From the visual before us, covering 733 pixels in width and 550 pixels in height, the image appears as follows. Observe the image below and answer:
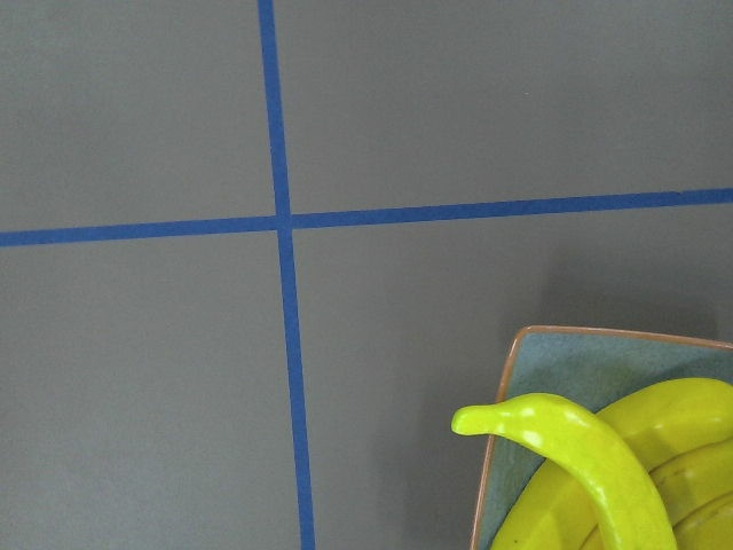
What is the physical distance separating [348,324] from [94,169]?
0.203 meters

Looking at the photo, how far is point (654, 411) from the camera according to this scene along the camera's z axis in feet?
1.020

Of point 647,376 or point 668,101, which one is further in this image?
point 668,101

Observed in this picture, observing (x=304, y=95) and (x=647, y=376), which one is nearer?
(x=647, y=376)

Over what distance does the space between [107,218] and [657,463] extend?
1.267 ft

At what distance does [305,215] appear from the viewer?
365mm

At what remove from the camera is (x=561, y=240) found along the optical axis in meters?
0.366

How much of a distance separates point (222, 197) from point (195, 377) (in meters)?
0.128

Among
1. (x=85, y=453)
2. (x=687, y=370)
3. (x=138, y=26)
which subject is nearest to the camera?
(x=687, y=370)

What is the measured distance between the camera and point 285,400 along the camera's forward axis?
37.6 centimetres

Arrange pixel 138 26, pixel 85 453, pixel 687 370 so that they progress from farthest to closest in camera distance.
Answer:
pixel 85 453
pixel 138 26
pixel 687 370

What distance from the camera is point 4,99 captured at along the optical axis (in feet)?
1.172

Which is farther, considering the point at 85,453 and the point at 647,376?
the point at 85,453

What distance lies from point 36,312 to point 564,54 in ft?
1.320

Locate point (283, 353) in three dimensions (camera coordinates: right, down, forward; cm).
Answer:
(-5.8, 5.4, 37.3)

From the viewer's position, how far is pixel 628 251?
14.44 inches

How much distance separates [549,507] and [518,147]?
0.229 metres

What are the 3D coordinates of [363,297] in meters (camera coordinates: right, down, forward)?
(-0.002, 0.014, 0.370)

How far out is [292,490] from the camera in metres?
0.382

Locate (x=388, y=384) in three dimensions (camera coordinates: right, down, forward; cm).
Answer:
(1.6, 7.6, 37.5)

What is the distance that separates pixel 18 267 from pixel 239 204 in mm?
160

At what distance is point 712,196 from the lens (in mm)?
364

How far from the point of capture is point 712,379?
0.305m
